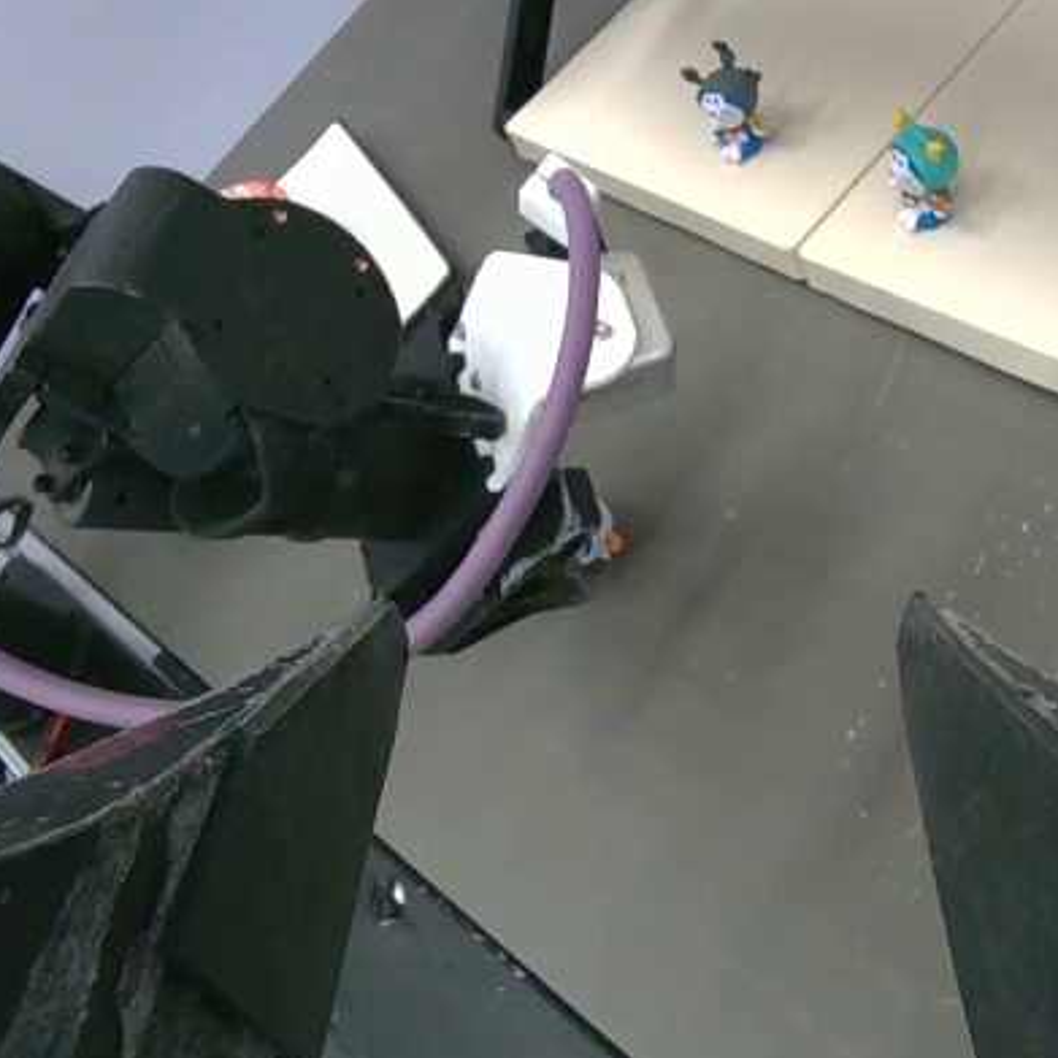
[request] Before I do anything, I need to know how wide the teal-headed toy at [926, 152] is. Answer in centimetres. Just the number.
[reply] 2.8
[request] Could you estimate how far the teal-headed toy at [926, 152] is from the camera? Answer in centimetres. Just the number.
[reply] 42.9
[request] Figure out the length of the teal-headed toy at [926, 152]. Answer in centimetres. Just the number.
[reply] 4.5
